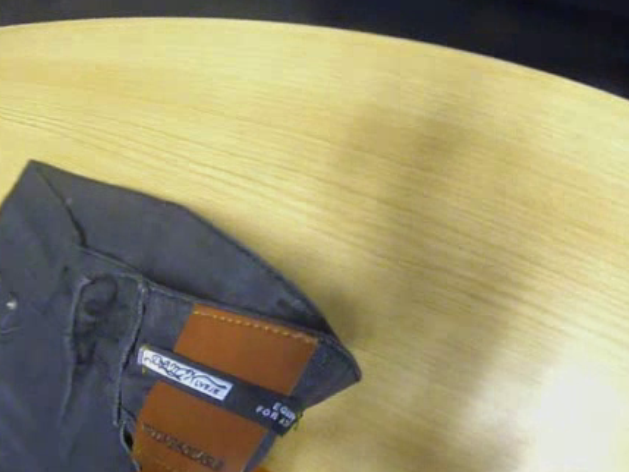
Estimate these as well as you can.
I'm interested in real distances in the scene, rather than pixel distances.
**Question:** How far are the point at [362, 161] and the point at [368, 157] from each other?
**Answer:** It comes to 0.004 metres.

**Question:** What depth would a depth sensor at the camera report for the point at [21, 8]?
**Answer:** Its depth is about 0.412 metres.

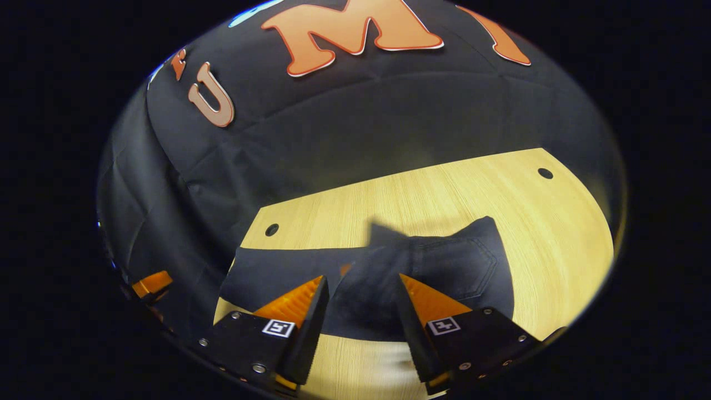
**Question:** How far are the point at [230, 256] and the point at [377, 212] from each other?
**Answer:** It comes to 0.837 metres.

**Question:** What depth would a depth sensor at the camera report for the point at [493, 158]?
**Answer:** Its depth is about 0.398 metres.

